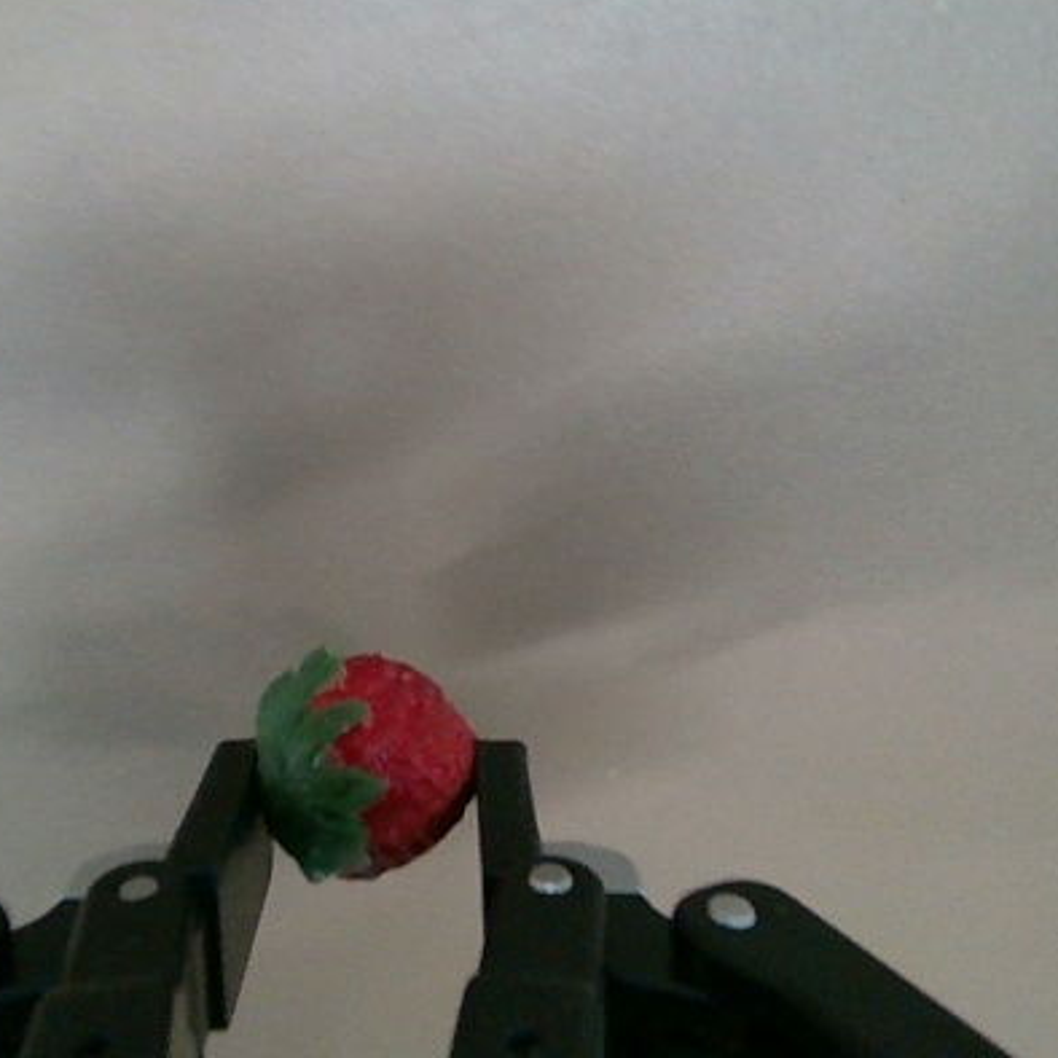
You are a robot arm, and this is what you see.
> Tell me the width of the strawberry at [363, 742] in the real world. In mm, please. Tell me briefly.
Edge to edge, the strawberry at [363, 742] spans 30 mm.
> Please report the distance between the lens and the strawberry at [363, 742]. In mm, please. Tell me briefly.
From the viewpoint of this photo, the strawberry at [363, 742] is 142 mm away.
